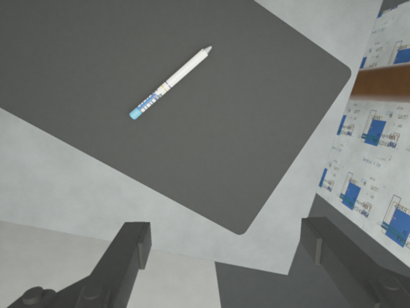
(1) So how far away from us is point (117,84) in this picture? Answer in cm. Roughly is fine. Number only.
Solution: 31
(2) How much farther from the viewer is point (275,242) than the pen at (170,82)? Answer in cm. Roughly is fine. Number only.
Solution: 6
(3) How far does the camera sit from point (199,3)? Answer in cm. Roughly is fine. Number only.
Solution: 30
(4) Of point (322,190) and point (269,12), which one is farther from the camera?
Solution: point (322,190)
